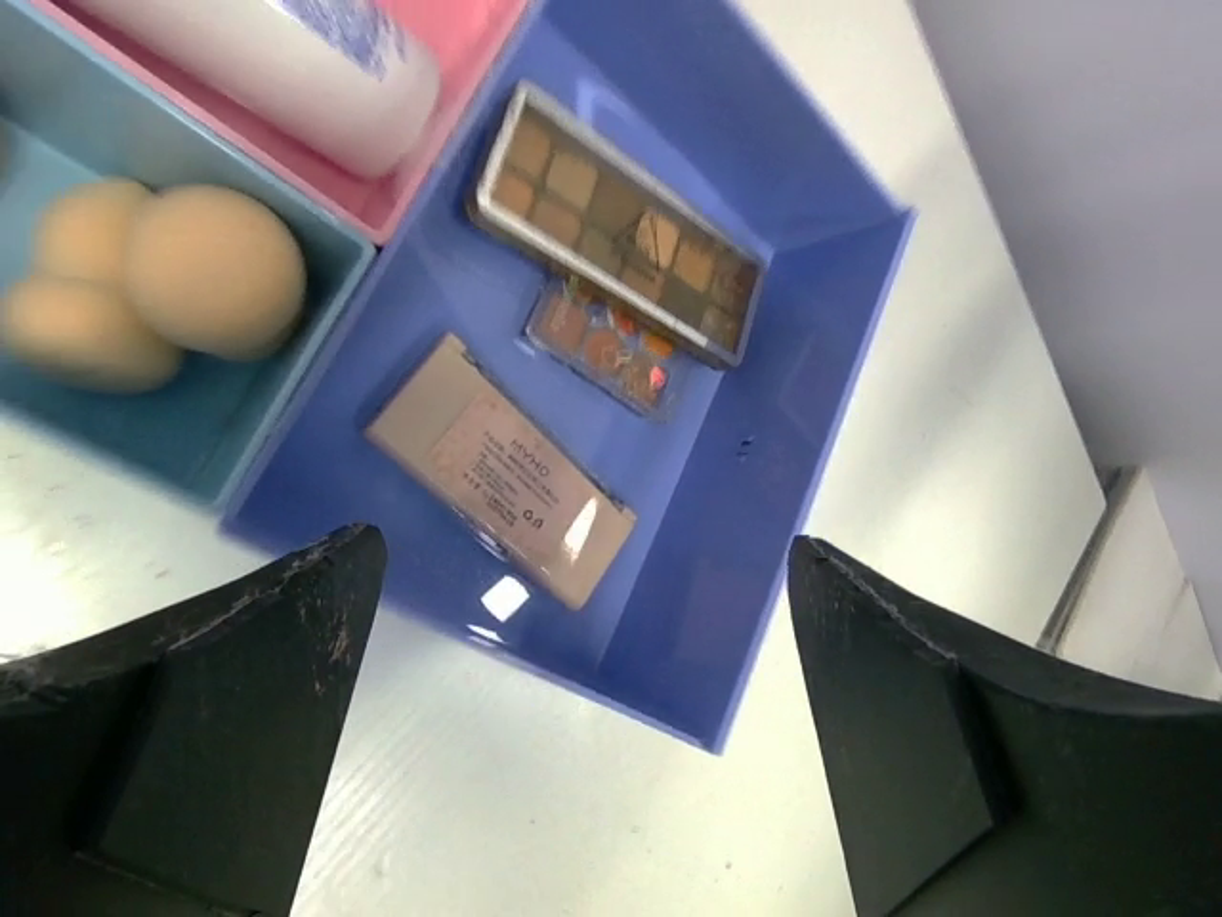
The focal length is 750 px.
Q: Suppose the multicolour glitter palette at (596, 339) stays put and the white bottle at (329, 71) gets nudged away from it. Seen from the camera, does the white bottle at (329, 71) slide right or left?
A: left
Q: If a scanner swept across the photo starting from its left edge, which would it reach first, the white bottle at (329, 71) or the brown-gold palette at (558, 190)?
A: the white bottle
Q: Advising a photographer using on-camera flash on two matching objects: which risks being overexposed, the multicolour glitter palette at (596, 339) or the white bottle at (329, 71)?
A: the white bottle
